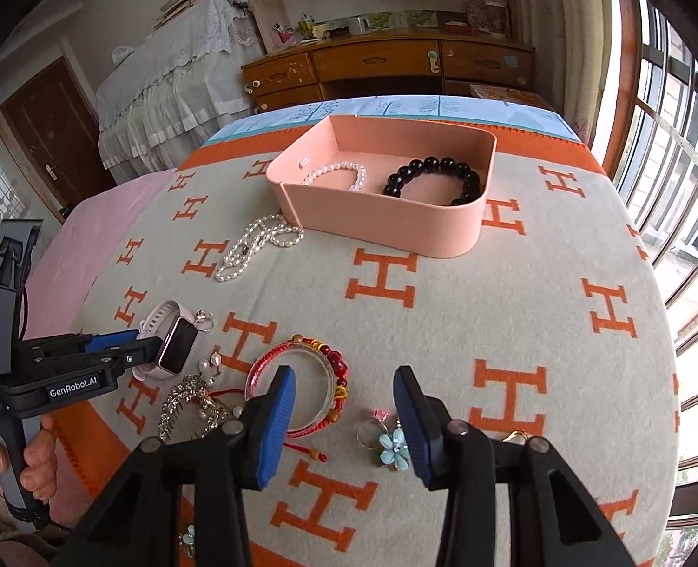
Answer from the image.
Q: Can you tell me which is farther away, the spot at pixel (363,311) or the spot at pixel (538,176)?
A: The spot at pixel (538,176)
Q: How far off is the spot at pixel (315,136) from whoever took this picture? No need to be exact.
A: Approx. 26 cm
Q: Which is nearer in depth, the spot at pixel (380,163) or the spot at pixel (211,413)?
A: The spot at pixel (211,413)
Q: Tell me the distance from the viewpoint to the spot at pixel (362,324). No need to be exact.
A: Approx. 17 cm
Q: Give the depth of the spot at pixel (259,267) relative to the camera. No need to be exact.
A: Approx. 22 cm
